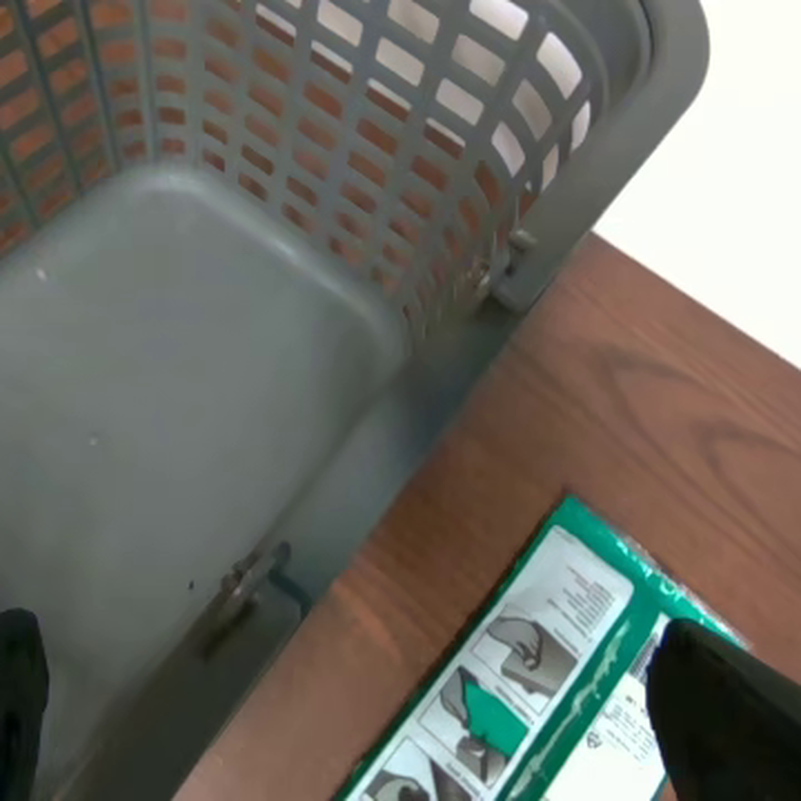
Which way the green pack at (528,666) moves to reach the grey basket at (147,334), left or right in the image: left.
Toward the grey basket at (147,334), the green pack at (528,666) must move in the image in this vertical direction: up.
